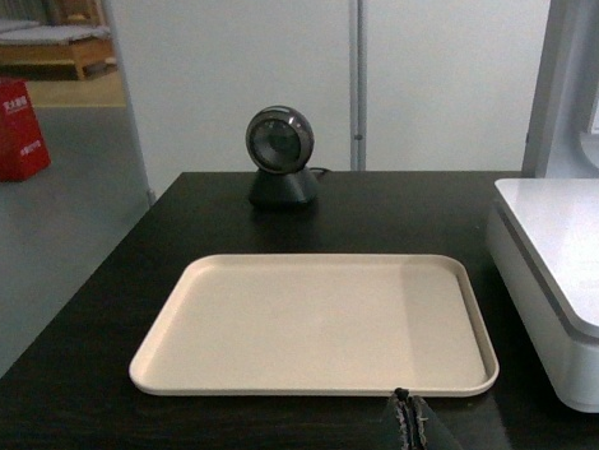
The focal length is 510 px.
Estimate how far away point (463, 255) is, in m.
0.594
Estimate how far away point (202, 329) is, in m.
0.477
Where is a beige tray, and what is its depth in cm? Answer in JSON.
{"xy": [314, 324], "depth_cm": 48.4}
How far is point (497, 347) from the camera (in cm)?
44.7
